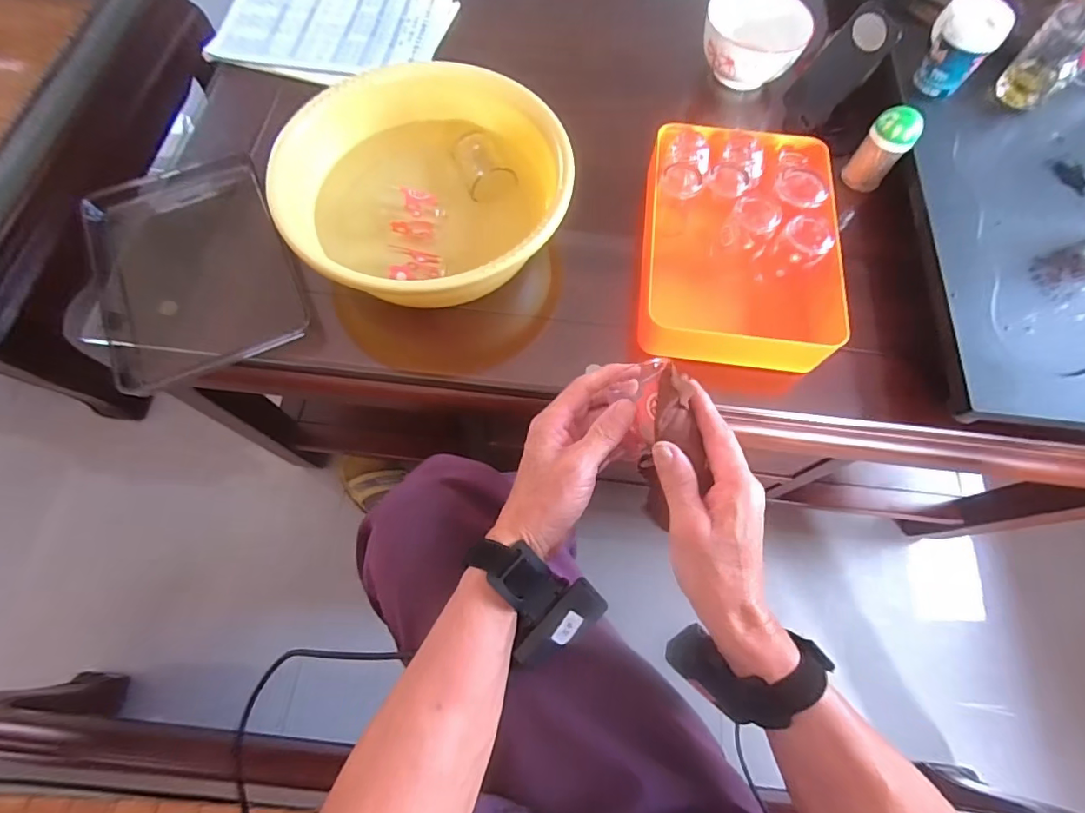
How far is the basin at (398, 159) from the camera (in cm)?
53.0
